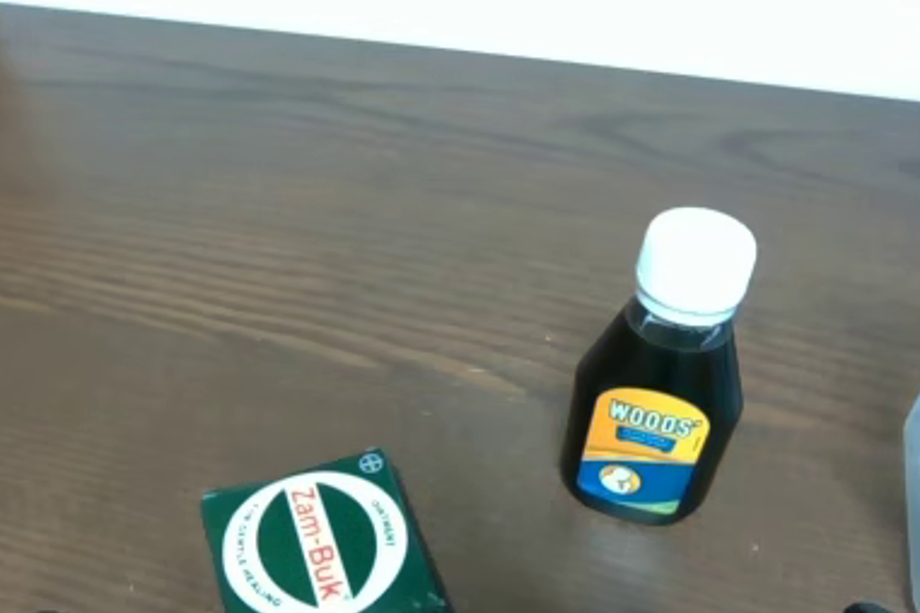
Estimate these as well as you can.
Width of the dark bottle please. Tell me briefly. Best guess: 4.6 centimeters.
narrower than 6.5 centimeters, the white cap? True or false? true
How far away does the dark bottle sit from the point where this was shot? Tell me briefly. I'd estimate 23.6 centimeters.
